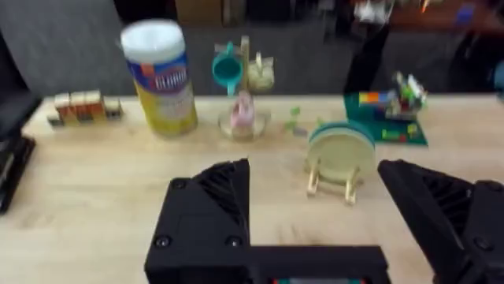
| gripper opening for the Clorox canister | 9.9 cm. |
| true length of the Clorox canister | 22.7 cm. |
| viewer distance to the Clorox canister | 49.1 cm. |
